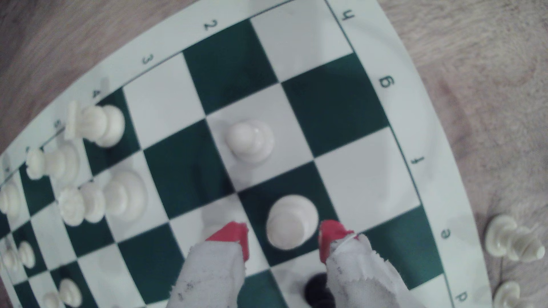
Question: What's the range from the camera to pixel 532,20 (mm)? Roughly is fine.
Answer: It's about 141 mm away.

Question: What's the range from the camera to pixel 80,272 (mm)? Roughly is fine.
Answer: It's about 165 mm away.

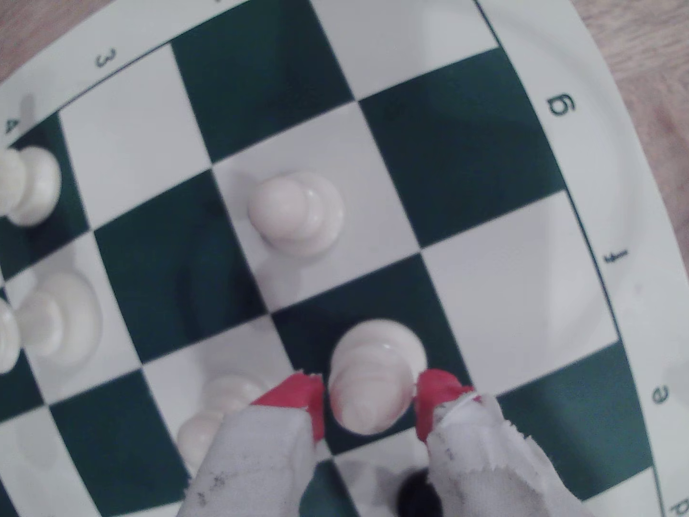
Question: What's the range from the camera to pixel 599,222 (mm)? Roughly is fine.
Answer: It's about 126 mm away.

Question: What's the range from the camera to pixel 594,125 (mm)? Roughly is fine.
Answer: It's about 126 mm away.

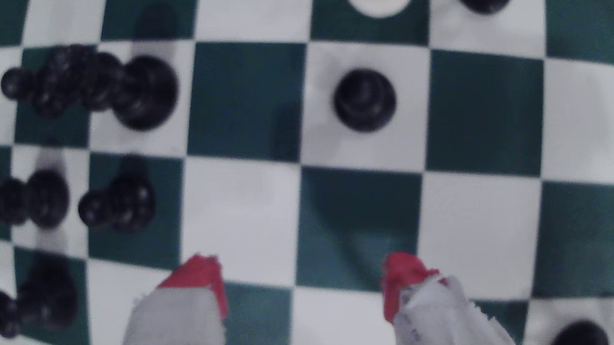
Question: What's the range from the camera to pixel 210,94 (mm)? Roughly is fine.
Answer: It's about 179 mm away.

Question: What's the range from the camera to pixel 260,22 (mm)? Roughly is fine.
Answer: It's about 176 mm away.

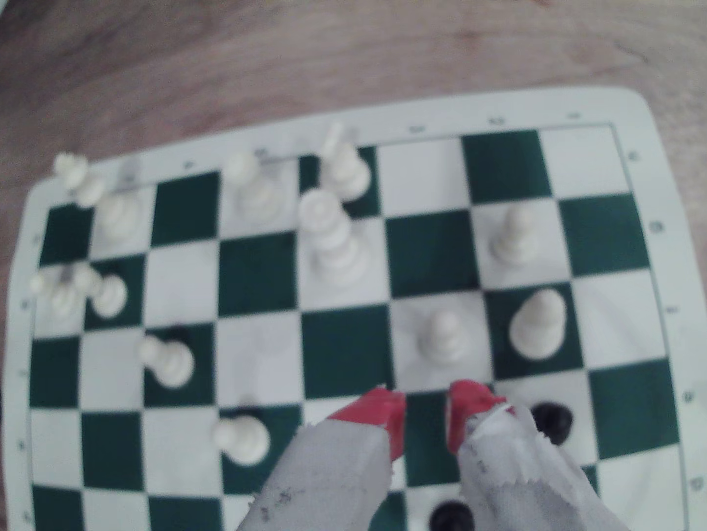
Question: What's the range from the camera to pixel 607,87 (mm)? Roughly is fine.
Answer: It's about 270 mm away.

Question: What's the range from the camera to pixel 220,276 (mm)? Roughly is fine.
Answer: It's about 263 mm away.

